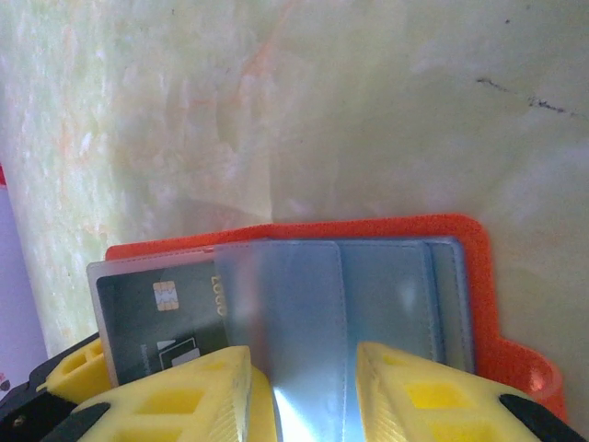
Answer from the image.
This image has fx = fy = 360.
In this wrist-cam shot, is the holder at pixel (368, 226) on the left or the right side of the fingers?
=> Right.
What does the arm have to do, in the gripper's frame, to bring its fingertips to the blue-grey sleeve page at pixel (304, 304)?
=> 0.0 cm to the right; 0.2 cm up; 2.2 cm forward.
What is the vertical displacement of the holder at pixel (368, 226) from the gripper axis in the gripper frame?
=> 2.8 cm up.
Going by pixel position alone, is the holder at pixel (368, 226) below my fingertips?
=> No.
